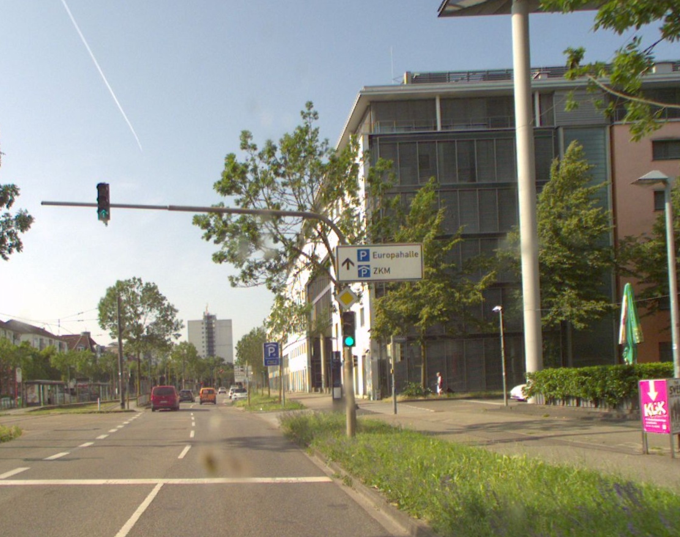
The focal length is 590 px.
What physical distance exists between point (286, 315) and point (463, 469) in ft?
110

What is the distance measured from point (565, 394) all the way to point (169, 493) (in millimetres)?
17296

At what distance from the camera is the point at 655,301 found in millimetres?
46249

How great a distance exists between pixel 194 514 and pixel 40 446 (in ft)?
35.6

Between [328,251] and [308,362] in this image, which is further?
[308,362]

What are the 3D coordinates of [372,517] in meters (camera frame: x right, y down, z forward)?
(0.38, 2.83, 6.68)

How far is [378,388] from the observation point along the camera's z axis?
137 ft

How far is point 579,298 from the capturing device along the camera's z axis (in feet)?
126

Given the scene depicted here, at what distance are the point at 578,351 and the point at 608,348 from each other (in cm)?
193

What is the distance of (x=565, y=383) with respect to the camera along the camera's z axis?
21.9 meters

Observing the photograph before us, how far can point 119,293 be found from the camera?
5096cm

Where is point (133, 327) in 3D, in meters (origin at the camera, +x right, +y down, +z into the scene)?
(-17.71, 4.70, 48.74)

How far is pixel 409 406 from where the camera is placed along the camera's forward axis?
107 feet

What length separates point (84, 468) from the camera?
10432 millimetres

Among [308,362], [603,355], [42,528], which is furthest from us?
[308,362]

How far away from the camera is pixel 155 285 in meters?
52.9

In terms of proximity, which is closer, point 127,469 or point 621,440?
point 127,469

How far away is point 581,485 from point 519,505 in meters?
1.46

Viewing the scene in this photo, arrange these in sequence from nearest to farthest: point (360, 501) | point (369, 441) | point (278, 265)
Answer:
point (360, 501), point (369, 441), point (278, 265)

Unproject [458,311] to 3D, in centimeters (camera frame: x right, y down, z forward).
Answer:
(701, 276, 3900)

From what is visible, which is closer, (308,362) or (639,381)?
(639,381)

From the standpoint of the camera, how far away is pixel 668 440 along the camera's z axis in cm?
1223

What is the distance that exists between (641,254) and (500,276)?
8.61m
